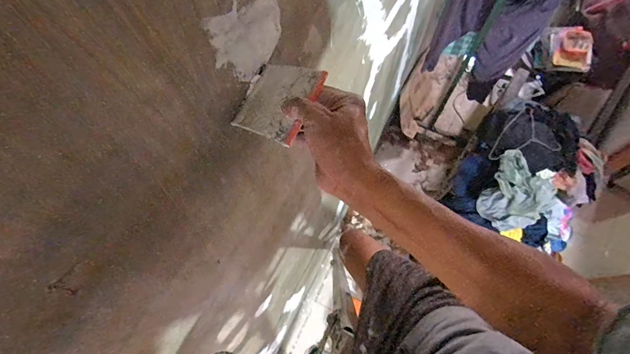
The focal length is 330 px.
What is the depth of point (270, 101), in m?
0.34
